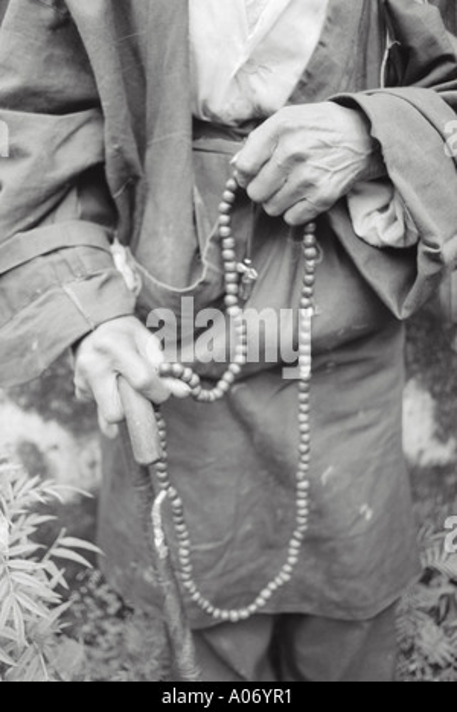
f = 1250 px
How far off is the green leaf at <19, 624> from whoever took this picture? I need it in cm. 94.5 cm
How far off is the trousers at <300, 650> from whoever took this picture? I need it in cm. 125.0 cm
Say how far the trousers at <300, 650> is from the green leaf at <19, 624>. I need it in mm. 394 mm
